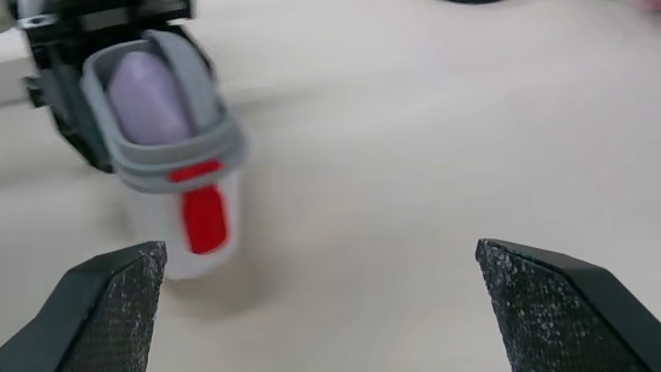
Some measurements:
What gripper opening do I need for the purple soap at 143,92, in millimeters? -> 24 mm
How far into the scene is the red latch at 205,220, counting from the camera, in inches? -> 6.6 in
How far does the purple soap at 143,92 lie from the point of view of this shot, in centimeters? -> 16.3 cm
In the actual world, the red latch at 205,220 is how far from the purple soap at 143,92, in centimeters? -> 5.0 cm
